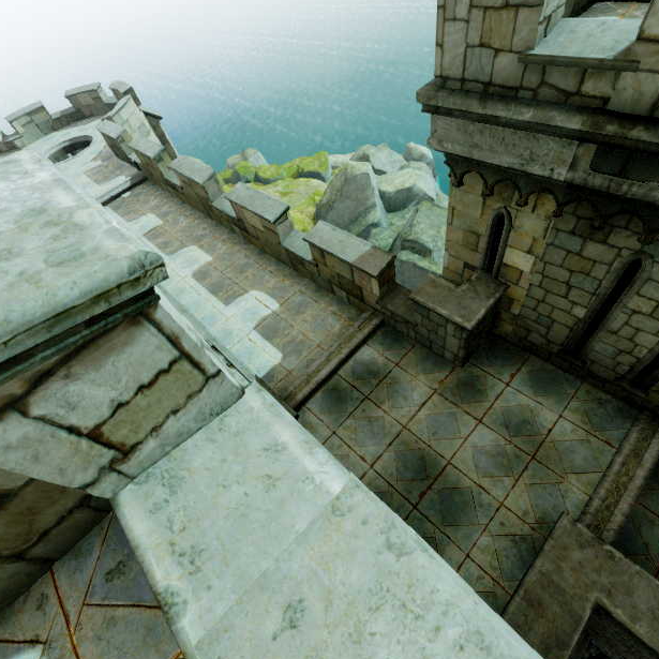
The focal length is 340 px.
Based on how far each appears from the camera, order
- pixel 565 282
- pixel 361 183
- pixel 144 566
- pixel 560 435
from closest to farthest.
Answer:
1. pixel 144 566
2. pixel 565 282
3. pixel 560 435
4. pixel 361 183

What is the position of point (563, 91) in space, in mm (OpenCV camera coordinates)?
(2533, -2578, 3701)

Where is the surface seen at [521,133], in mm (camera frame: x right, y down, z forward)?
(2390, -2441, 4254)

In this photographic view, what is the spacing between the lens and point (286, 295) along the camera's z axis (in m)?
9.83

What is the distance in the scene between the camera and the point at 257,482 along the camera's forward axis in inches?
48.2

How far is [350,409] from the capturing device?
716cm

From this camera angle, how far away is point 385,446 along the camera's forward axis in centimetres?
659

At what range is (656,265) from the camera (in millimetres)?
4350

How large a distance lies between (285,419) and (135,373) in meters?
0.58

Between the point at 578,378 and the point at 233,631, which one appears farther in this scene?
the point at 578,378

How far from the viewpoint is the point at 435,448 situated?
20.9 feet

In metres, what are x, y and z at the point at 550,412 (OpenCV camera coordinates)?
(4.11, 1.54, 6.34)

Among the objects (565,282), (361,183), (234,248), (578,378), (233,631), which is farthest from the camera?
(361,183)

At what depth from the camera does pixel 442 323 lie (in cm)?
655

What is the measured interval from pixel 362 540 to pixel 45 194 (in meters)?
1.53

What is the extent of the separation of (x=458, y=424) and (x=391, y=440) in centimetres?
130

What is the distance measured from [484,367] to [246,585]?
23.0 feet

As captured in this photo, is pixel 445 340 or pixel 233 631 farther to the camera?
pixel 445 340

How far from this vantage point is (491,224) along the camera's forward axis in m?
5.70

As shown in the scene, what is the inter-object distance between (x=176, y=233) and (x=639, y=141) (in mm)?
13083

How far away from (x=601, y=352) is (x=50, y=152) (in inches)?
1093

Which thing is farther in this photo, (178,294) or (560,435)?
(178,294)

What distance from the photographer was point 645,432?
582 cm
